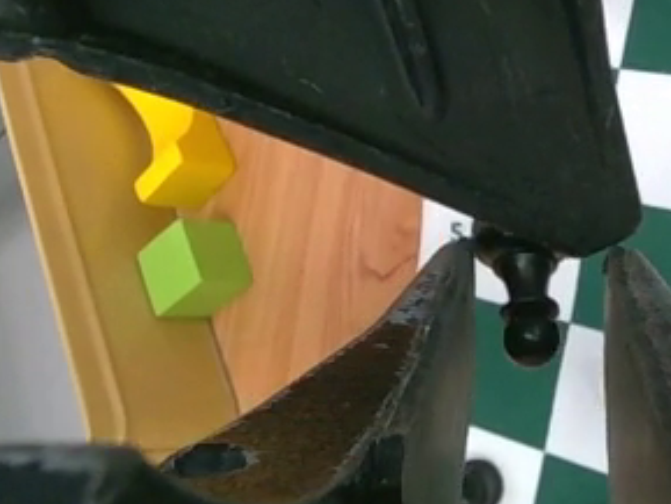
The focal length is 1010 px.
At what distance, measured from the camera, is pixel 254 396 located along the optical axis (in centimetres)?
36.4

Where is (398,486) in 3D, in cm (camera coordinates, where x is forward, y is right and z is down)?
(7.4, 0.5, 1.7)

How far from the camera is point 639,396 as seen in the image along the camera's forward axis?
103mm

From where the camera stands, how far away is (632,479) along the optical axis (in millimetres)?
113

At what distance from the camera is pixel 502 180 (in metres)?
0.131

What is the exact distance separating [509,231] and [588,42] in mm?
29

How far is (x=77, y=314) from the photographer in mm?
344

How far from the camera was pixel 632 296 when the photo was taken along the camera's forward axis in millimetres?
117

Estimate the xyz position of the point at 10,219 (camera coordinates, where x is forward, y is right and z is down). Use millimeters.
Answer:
(473, -136, -16)

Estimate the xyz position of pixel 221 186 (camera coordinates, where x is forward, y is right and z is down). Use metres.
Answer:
(0.383, -0.039, -0.024)

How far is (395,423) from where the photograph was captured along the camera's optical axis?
8.6cm

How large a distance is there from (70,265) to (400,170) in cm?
24.3

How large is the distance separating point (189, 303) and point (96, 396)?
45 mm

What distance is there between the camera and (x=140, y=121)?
41.1 cm

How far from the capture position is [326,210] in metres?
0.348
